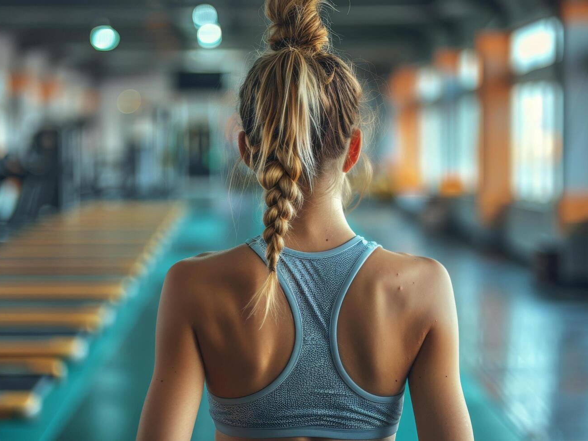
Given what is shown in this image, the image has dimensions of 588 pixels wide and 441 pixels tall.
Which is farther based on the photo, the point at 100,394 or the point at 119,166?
the point at 119,166

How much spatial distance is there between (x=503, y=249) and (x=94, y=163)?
872 centimetres

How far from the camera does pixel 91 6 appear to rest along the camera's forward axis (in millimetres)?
11421

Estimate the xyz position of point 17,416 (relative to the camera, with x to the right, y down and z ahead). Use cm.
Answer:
(-95, 67, 237)

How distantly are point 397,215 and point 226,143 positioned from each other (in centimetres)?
1451

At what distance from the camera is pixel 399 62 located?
743 inches

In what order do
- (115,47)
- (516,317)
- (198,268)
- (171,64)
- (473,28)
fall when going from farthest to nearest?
(171,64)
(115,47)
(473,28)
(516,317)
(198,268)

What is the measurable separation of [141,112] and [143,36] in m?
8.88

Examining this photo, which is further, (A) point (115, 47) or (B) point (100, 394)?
(A) point (115, 47)

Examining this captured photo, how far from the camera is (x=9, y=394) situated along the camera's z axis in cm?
251

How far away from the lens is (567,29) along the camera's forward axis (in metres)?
7.54

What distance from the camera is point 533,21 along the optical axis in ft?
29.9

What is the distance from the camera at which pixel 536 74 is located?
8886mm

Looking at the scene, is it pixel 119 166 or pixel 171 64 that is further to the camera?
pixel 171 64

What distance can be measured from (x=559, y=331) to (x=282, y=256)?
4.95 m

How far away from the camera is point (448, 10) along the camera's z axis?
11.3 meters

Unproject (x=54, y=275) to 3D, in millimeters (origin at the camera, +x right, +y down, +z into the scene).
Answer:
(-1755, 404, 5045)

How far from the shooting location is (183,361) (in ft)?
3.13

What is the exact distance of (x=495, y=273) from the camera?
817cm

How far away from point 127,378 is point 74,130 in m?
7.32

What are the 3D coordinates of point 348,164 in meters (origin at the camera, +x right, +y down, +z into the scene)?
(0.08, -0.08, 1.02)

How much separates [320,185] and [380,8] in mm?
11772

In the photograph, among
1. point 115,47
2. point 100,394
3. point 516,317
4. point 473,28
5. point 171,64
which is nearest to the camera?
point 100,394
